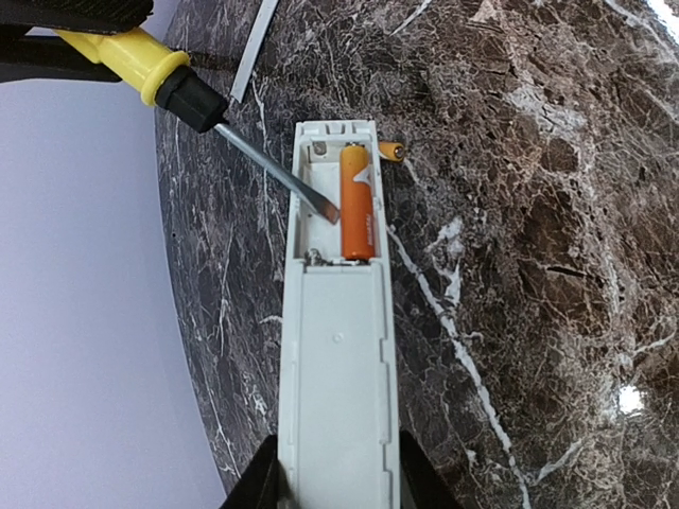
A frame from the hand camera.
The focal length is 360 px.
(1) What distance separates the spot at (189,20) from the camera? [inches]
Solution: About 19.1 in
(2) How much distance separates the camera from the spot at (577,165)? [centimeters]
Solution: About 12.5 cm
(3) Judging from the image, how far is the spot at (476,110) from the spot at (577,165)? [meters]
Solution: About 0.057 m
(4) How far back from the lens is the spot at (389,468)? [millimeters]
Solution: About 74 mm
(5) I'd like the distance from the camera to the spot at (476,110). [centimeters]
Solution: About 15.9 cm
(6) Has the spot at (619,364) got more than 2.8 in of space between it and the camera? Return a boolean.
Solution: True
